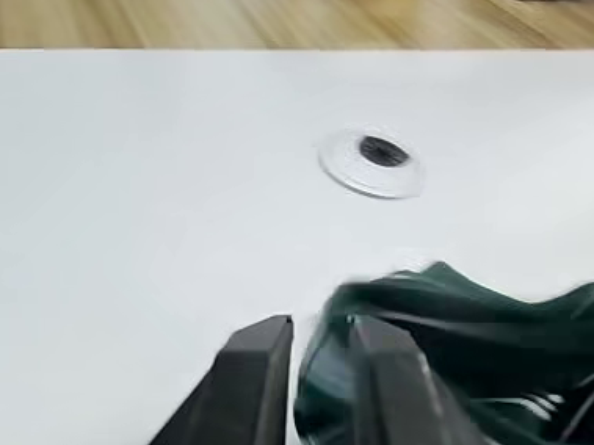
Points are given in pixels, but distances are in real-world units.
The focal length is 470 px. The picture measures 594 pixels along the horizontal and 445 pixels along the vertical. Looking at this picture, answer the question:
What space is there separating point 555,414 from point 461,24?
40.8 centimetres

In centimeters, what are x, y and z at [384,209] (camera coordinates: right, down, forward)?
(4.4, -0.6, 23.9)

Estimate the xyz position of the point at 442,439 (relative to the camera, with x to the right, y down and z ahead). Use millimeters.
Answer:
(19, 29, 59)

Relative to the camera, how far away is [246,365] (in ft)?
0.239

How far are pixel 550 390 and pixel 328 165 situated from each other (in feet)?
0.490

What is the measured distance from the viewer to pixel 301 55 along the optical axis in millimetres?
349

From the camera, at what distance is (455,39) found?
44.0cm

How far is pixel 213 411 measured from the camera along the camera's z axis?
0.064 metres

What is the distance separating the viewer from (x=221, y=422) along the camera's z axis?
2.44 inches

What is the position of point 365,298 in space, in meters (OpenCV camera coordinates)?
(0.025, 0.028, 0.169)

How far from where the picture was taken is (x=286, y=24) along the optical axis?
15.25 inches

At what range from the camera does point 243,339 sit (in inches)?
3.19

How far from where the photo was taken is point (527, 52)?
0.452m

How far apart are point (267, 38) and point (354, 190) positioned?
0.170m

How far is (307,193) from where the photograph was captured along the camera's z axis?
23.6 cm
